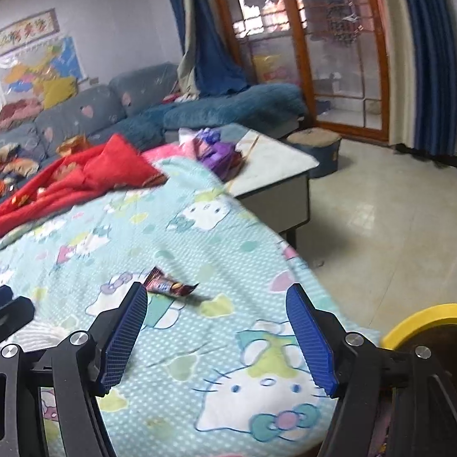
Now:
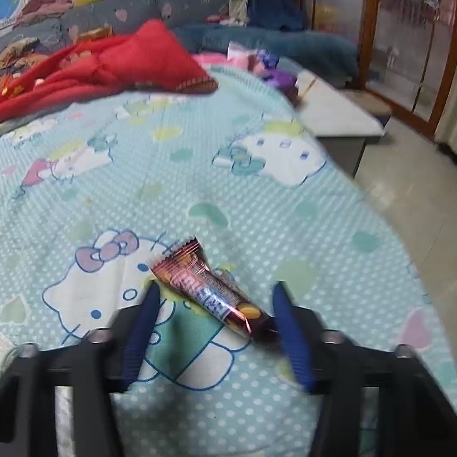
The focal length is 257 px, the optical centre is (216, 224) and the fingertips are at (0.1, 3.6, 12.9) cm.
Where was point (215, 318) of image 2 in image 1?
[170, 298]
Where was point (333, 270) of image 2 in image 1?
[228, 264]
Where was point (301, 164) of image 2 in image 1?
[215, 216]
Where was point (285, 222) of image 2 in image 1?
[202, 249]
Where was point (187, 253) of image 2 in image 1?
[154, 273]
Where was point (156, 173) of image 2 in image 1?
[136, 241]
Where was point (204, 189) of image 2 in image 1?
[162, 244]
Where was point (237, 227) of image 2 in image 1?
[179, 258]
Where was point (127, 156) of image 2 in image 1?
[119, 236]
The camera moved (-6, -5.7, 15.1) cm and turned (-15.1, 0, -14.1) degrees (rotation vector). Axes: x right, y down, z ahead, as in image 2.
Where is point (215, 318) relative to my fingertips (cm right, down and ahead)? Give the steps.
In image 1: (170, 298)
Lens distortion: small
Corrected for the turn = (170, 298) rotated by (15.1, 0, 14.1) degrees = (164, 216)
Parallax in y = 216 - 318 = -102 px
Pixels from centre = 216 - 224 = -8 px
Depth = (focal length * move down - pixels from centre * move ahead) / parallax = (257 * (-5.7) - (-8) * 15.1) / (-102) = (-1464.9 - (-120.8)) / (-102) = -1344.1 / (-102) = 13.2 cm
Right of the camera ~ -0.1 cm
Down from the camera ~ 5.1 cm
Offset = (right, down, depth) - fingertips = (-0.1, 5.1, 13.2) - (0.1, 3.6, 12.9) = (-0.2, 1.5, 0.3) cm
Between the fingers? maybe
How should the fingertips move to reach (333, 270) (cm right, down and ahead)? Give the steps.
In image 1: (228, 264)
Lens distortion: too large to triangulate
Estimated depth ~ 14.2 cm
Right of the camera ~ 7.0 cm
Down from the camera ~ 2.8 cm
Offset = (right, down, depth) - fingertips = (7.0, 2.8, 14.2) - (0.1, 3.6, 12.9) = (6.9, -0.8, 1.3) cm
Between the fingers? no
